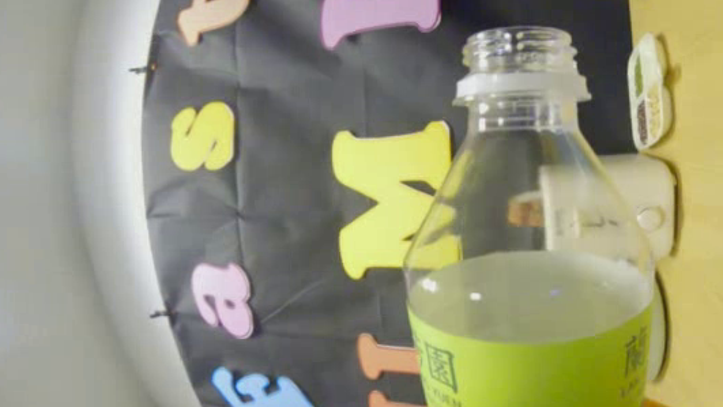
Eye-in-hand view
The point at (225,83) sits 1.113 metres from the camera.
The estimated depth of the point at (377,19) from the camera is 0.904 metres.
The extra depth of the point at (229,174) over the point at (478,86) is 1.039 metres.
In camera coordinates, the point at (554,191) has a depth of 0.082 metres.
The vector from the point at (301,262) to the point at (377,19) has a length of 0.654 metres.
